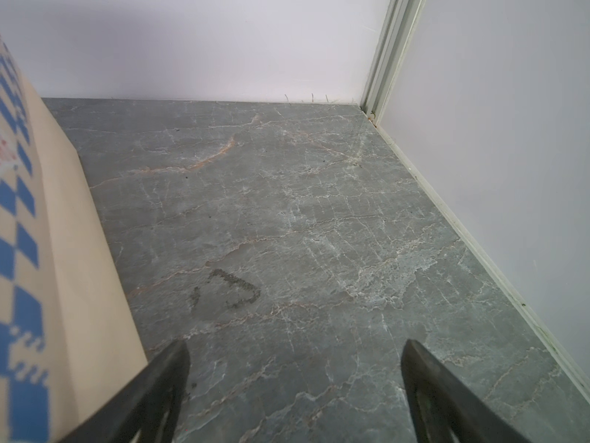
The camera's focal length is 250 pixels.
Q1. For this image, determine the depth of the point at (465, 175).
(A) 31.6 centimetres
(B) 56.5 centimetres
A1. (A) 31.6 centimetres

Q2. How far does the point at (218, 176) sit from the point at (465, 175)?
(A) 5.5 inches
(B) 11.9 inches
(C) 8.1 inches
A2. (B) 11.9 inches

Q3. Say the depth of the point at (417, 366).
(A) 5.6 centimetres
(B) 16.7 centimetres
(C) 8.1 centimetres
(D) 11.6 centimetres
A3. (C) 8.1 centimetres

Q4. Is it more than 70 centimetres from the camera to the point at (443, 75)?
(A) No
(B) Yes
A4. (A) No

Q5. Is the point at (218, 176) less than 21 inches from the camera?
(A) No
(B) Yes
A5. (B) Yes

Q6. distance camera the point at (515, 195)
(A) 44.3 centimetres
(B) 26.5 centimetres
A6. (B) 26.5 centimetres

